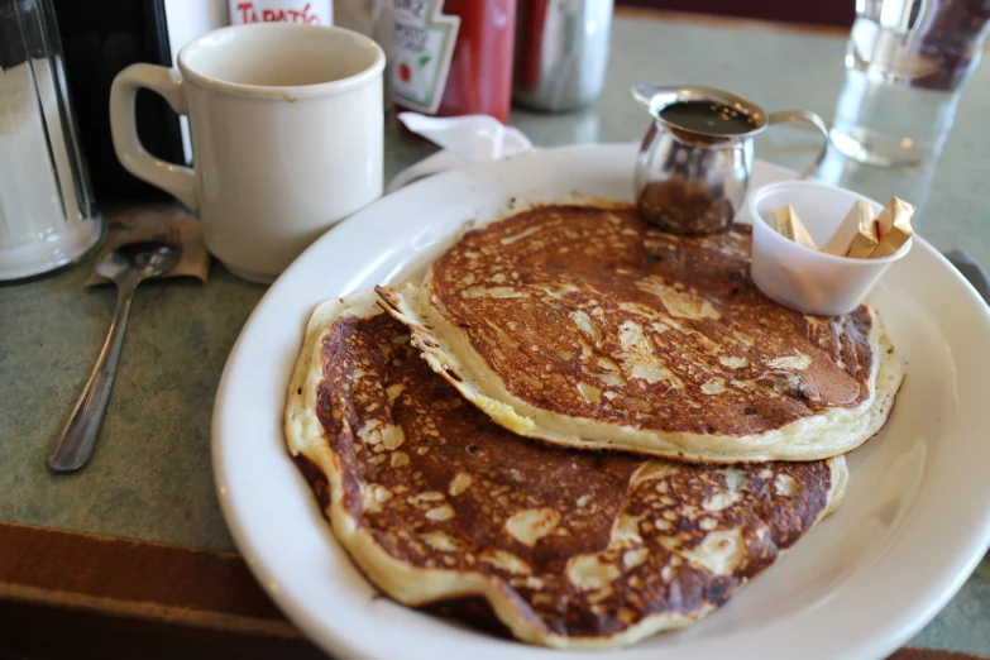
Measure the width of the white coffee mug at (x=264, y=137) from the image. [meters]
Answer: 0.094 meters
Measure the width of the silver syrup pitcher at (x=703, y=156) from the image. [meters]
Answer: 0.066 meters
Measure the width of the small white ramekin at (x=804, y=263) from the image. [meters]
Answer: 0.062 meters
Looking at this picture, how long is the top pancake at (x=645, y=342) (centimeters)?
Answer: 19.7 centimeters
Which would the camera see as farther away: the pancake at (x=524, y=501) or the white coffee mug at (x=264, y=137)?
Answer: the white coffee mug
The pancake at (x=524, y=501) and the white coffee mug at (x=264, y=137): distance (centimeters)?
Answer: 17.4 centimeters
